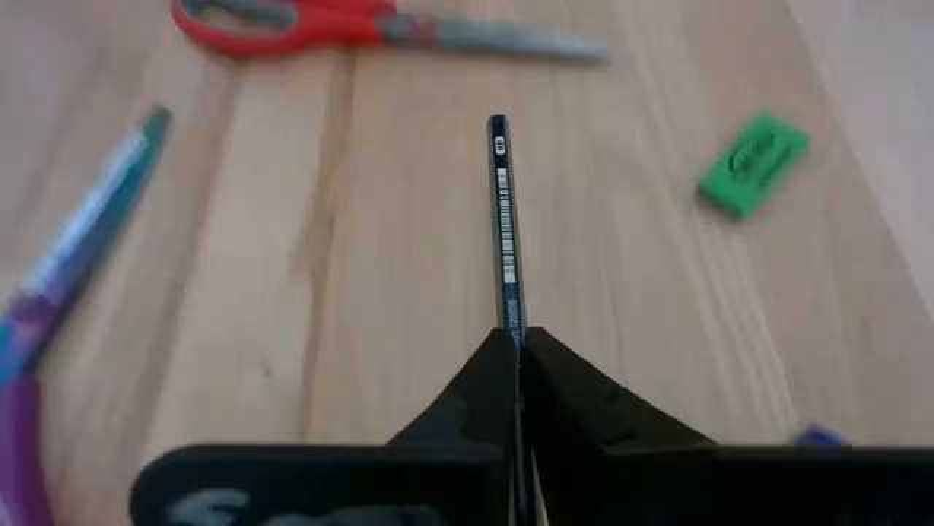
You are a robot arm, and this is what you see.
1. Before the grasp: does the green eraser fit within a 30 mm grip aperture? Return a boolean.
true
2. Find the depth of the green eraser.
roughly 159 mm
